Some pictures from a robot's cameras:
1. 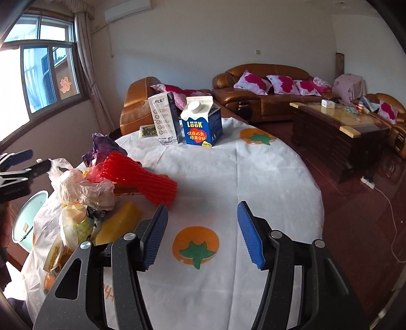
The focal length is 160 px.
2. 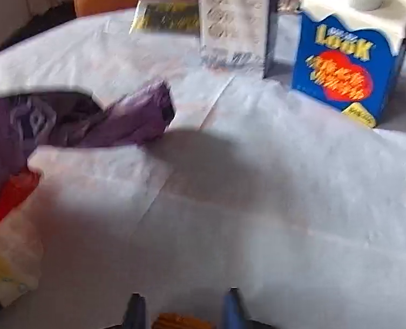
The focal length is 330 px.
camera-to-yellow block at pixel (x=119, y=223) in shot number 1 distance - 0.167 m
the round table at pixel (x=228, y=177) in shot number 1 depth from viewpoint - 0.252 m
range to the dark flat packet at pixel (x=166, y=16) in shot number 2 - 0.311 m
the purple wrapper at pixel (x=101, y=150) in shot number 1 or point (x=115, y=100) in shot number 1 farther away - point (x=115, y=100) in shot number 1
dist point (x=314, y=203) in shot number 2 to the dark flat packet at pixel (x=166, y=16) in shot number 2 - 0.244 m
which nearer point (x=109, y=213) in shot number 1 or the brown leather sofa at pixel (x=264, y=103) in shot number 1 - point (x=109, y=213) in shot number 1
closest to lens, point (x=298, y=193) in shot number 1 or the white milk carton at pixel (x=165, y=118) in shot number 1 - point (x=298, y=193) in shot number 1
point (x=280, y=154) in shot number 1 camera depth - 0.270 m
